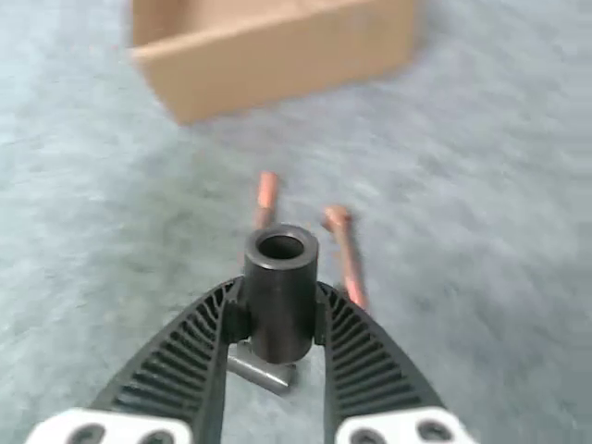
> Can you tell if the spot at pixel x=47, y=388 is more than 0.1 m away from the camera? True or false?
true
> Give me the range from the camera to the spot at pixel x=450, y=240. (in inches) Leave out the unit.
9.8
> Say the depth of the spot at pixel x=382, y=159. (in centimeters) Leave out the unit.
28.2
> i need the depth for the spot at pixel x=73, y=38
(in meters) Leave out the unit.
0.405
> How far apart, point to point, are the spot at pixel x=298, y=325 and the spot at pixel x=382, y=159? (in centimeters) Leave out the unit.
18.6
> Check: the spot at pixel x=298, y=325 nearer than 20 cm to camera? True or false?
true
